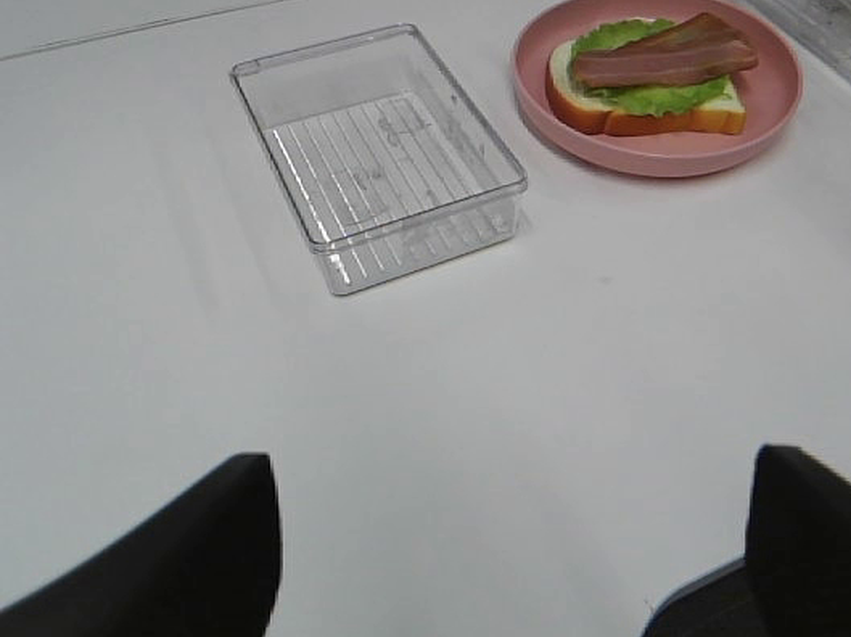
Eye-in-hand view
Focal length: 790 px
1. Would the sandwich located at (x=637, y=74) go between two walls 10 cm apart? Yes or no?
No.
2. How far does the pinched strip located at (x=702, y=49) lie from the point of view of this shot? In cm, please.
57.1 cm.
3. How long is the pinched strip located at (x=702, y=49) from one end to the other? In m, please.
0.127 m.
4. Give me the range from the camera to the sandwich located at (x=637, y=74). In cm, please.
55.7 cm.
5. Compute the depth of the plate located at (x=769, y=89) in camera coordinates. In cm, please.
58.6 cm.
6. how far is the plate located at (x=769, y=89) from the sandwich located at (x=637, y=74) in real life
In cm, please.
10.5 cm.
